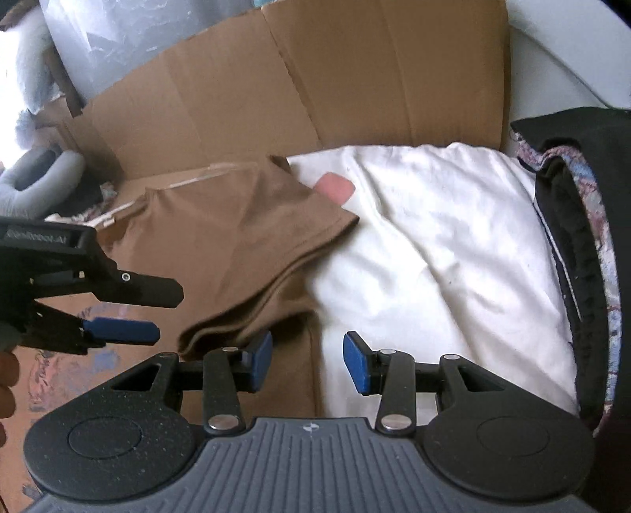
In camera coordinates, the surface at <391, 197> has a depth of 26.3 cm.
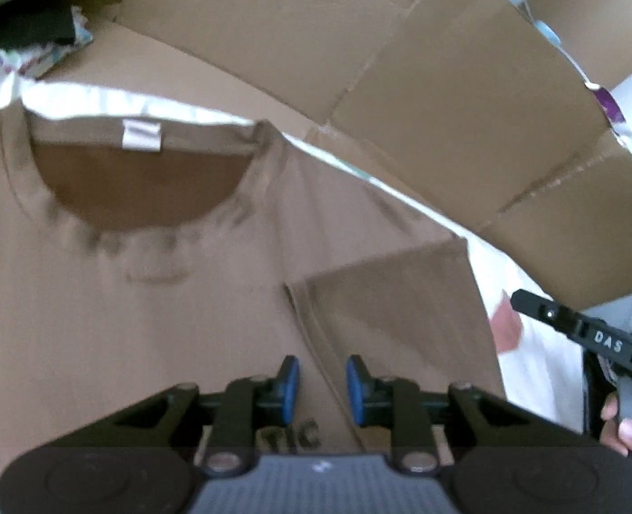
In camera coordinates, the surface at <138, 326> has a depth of 13.4 cm.
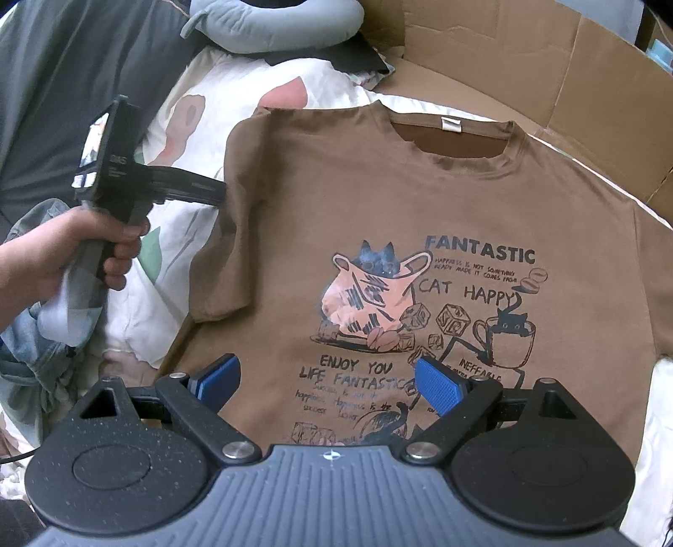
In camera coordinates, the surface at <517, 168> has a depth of 31.8 cm.
